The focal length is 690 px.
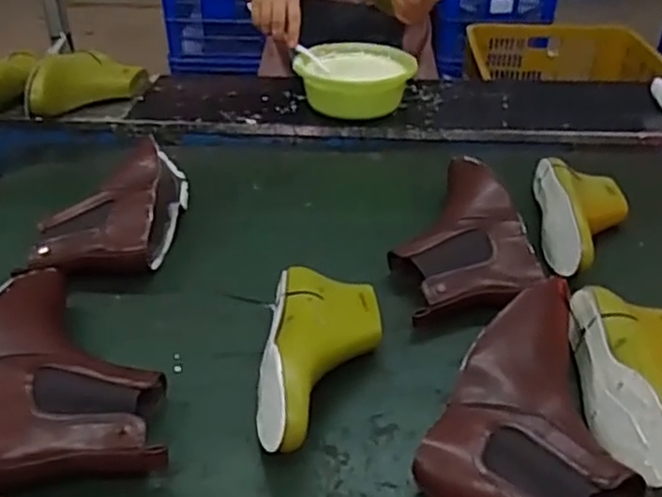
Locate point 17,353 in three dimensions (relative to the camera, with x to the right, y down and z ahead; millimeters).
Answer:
(-285, 95, 629)

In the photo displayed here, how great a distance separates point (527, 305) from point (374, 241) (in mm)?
265

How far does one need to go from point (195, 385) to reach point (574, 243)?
0.441 m

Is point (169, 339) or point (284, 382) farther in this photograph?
point (169, 339)

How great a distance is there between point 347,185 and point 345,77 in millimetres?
211

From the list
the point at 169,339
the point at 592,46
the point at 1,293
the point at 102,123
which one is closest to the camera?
the point at 1,293

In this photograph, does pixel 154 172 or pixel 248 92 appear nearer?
pixel 154 172

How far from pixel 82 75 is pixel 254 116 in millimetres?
278

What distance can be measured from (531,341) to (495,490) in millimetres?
163

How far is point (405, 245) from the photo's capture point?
2.645 ft

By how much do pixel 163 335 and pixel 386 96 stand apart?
1.805 feet

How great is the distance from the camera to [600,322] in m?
0.677

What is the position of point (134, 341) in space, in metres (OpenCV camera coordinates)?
(-0.213, 0.101, 0.749)

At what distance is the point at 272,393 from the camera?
0.601 metres

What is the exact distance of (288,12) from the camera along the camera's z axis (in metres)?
1.096

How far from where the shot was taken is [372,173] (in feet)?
3.298

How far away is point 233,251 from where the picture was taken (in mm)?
880

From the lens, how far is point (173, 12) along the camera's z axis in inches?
97.17

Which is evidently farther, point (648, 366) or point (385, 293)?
point (385, 293)

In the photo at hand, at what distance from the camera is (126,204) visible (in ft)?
2.743

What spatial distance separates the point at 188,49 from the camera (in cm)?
251.9

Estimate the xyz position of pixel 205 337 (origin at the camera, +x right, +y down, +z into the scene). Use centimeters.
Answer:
(-13.6, 9.6, 75.4)

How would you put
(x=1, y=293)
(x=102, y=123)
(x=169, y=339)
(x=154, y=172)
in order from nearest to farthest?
1. (x=1, y=293)
2. (x=169, y=339)
3. (x=154, y=172)
4. (x=102, y=123)
